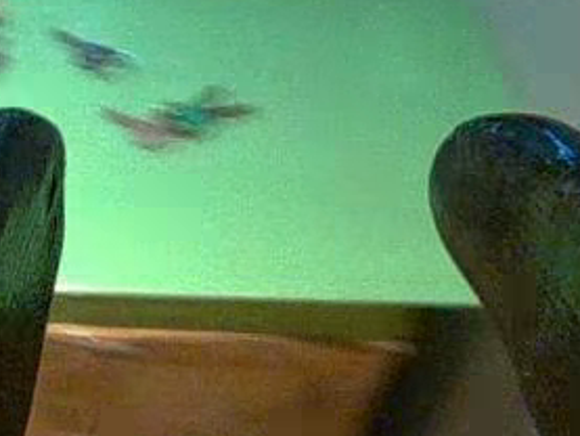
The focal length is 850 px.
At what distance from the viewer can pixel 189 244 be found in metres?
0.39

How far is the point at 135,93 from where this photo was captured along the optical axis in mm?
449

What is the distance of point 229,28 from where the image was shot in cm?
50.4

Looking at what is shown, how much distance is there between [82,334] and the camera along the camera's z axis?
0.38m

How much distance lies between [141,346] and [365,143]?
0.16 metres

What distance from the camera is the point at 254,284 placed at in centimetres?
38.1

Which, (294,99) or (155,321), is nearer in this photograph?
(155,321)

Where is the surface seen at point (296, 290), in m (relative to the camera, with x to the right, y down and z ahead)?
(0.002, 0.031, 0.382)

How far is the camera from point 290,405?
43.3 cm

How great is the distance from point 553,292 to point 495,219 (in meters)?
0.01

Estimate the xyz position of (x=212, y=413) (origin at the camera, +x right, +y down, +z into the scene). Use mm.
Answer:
(-39, 94, 430)

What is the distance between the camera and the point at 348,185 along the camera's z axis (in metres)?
0.43

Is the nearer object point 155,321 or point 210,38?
point 155,321

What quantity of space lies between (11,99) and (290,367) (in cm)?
19.5

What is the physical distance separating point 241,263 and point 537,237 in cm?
30.3

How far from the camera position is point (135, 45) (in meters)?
0.48

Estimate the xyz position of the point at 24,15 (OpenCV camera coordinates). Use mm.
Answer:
(-157, -118, 481)

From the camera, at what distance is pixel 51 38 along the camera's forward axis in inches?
18.46

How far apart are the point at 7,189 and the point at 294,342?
0.33 meters

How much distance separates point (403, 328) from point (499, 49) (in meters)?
0.20
